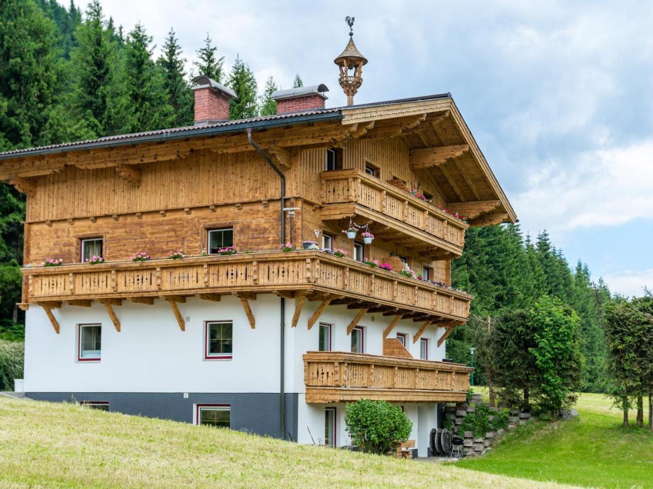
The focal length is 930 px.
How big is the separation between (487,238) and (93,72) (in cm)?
3029

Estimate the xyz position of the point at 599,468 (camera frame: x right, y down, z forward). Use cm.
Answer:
(829, 679, 2838)

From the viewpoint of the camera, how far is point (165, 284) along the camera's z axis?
2558 centimetres

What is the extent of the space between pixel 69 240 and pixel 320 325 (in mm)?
8678

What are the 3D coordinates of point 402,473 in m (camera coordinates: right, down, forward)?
(1.61, 4.83, 19.66)

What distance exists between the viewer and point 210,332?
26.3 metres

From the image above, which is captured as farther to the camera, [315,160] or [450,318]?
[450,318]

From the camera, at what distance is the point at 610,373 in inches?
1270

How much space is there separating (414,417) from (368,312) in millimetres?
5110

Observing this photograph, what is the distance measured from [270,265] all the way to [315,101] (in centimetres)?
910

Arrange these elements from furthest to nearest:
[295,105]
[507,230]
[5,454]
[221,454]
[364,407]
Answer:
[507,230] → [295,105] → [364,407] → [221,454] → [5,454]

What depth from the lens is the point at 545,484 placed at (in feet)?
66.9

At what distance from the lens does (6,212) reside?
43.4 metres

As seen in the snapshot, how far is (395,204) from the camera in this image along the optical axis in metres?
28.6

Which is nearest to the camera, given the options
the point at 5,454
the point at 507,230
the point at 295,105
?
the point at 5,454

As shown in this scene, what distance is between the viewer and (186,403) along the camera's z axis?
26.1 m

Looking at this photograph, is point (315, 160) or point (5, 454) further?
point (315, 160)

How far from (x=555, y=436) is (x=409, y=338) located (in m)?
6.35

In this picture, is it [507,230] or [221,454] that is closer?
[221,454]

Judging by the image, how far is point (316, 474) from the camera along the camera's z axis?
18.0 metres

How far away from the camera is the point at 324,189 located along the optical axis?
2699 cm

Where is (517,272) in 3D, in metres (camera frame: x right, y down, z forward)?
(14.24, 2.07, 69.77)

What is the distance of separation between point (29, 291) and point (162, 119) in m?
25.0
